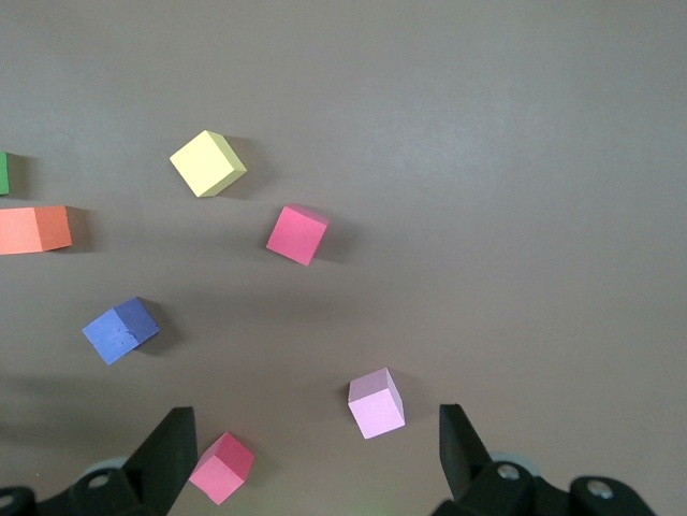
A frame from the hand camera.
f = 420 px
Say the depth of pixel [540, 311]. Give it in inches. It's 23.0 inches away.
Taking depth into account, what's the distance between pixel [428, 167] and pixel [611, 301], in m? Looks like 0.317 meters.
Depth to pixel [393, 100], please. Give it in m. Around 0.545 meters.
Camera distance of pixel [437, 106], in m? Roughly 0.543 meters from the viewpoint.
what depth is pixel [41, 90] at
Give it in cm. Roughly 56.7 centimeters from the viewpoint.
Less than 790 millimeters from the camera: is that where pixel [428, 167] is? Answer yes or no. yes
